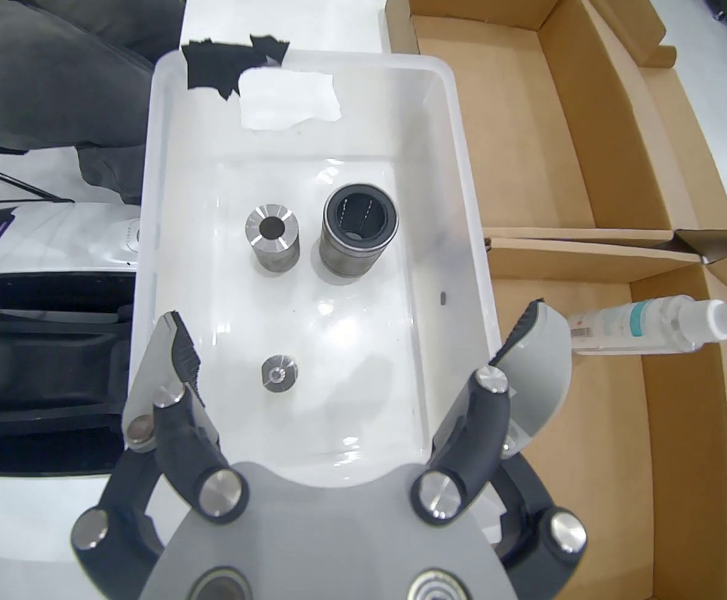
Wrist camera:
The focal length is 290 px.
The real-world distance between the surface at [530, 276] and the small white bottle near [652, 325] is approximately 97 mm.
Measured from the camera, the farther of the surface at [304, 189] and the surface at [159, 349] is the surface at [304, 189].
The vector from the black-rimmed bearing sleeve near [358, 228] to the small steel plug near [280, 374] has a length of 126 mm.
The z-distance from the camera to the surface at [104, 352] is 472 mm.
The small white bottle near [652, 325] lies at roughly 200 mm from the camera.
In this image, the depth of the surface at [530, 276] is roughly 276 mm.
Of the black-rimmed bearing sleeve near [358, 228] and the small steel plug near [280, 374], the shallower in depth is the small steel plug.
